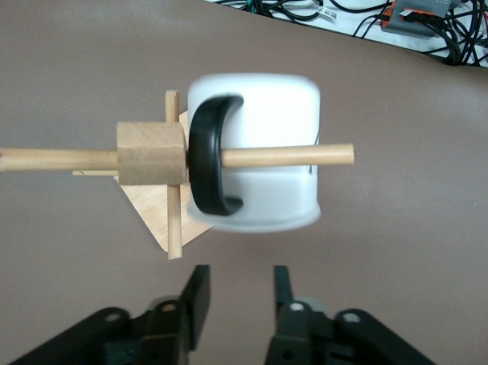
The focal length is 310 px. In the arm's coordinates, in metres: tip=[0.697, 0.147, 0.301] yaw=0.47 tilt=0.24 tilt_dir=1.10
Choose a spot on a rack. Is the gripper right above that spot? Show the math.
Rack: pixel (151, 154)
Going straight down, the gripper lands at: (213, 229)
Error right in the picture ≈ -0.039 m
Error up in the picture ≈ 0.069 m
Picture right, in the arm's axes = (cos(yaw), sin(yaw)) = (cos(0.47), sin(0.47)) = (0.892, 0.453)
Picture up, in the arm's axes = (-sin(yaw), cos(yaw)) = (-0.453, 0.892)
Move = error right * picture right + error up * picture up = -0.039 * (0.892, 0.453) + 0.069 * (-0.453, 0.892) = (-0.066, 0.044) m
Target = tip + move = (0.697, 0.147) + (-0.066, 0.044) = (0.631, 0.191) m
Distance to move = sqrt((-0.066)^2 + 0.044^2) = 0.079 m
Lined up (within 0.02 m)? 0.079 >= 0.02, so no
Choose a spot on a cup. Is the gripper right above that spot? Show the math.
Cup: pixel (269, 116)
Going straight down, the gripper lands at: (213, 229)
Error right in the picture ≈ 0.020 m
Error up in the picture ≈ 0.097 m
Picture right, in the arm's axes = (cos(yaw), sin(yaw)) = (cos(0.47), sin(0.47)) = (0.892, 0.453)
Picture up, in the arm's axes = (-sin(yaw), cos(yaw)) = (-0.453, 0.892)
Move = error right * picture right + error up * picture up = 0.020 * (0.892, 0.453) + 0.097 * (-0.453, 0.892) = (-0.026, 0.096) m
Target = tip + move = (0.697, 0.147) + (-0.026, 0.096) = (0.671, 0.243) m
Distance to move = sqrt((-0.026)^2 + 0.096^2) = 0.099 m
Lined up (within 0.02 m)? 0.099 >= 0.02, so no
